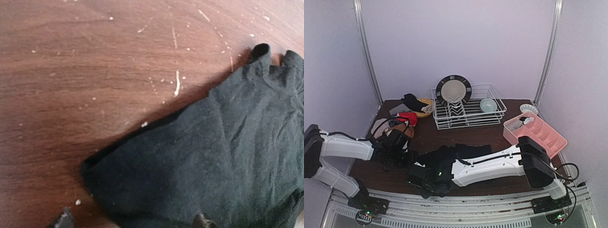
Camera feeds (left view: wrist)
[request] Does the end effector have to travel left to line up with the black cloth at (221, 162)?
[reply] Nope.
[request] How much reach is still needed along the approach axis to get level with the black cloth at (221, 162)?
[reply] Roughly 1.9 in.
